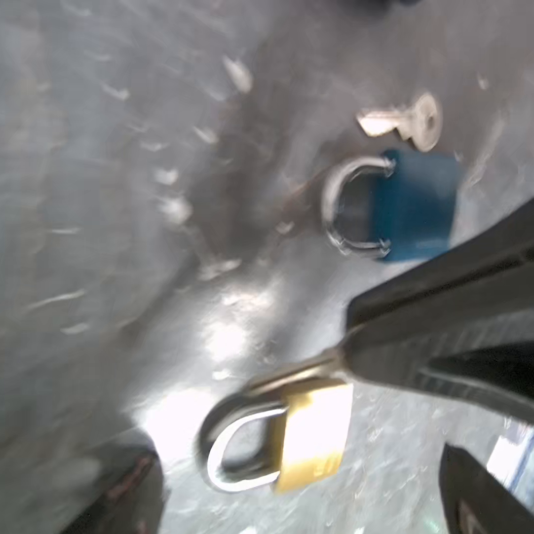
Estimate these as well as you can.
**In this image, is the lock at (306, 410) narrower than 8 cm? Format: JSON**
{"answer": true}

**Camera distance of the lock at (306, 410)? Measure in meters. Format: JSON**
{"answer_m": 0.115}

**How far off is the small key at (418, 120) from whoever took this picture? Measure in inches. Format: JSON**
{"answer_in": 5.0}

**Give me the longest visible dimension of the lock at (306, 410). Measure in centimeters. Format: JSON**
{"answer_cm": 5.4}

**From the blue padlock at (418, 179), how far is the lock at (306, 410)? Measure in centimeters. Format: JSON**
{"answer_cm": 8.4}

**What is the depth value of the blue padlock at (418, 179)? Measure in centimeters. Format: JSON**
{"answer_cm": 11.6}

